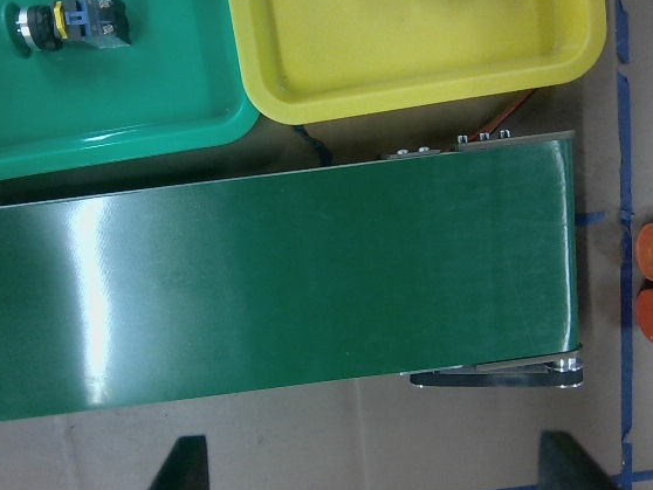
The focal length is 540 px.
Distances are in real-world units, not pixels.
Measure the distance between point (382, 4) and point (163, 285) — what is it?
25.9 cm

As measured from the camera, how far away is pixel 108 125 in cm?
41.2

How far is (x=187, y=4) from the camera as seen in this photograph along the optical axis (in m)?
0.398

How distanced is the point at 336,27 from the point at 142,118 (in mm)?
162

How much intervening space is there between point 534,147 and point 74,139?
332mm

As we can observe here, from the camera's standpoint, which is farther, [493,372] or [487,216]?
[493,372]

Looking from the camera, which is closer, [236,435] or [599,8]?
[599,8]

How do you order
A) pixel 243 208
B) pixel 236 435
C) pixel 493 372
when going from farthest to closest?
pixel 236 435, pixel 493 372, pixel 243 208

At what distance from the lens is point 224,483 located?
47.2 cm

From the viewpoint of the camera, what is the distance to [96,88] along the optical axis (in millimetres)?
407

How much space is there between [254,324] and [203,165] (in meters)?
0.136

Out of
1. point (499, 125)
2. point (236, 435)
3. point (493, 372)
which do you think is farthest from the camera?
point (236, 435)

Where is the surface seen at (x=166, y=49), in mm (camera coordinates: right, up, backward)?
(-119, 145, -404)

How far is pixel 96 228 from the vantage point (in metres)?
0.357

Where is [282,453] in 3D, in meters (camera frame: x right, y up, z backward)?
(-0.038, -0.180, -0.468)

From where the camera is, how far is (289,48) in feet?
1.328

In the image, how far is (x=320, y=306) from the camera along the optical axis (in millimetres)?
371

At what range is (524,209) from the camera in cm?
36.1

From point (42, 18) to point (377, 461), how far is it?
429mm

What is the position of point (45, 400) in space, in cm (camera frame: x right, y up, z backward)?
(-19.6, -10.8, -37.8)

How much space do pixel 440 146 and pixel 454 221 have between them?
0.088m

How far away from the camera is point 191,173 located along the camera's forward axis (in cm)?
42.4

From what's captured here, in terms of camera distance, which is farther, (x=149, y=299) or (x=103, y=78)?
(x=103, y=78)
